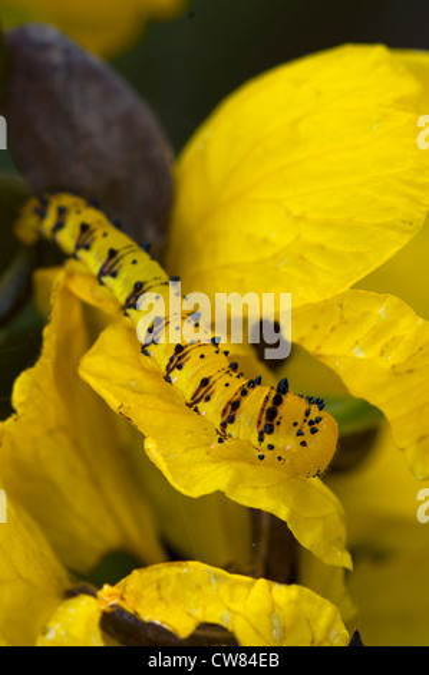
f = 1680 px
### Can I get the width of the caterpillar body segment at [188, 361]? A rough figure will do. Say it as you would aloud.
Five millimetres.

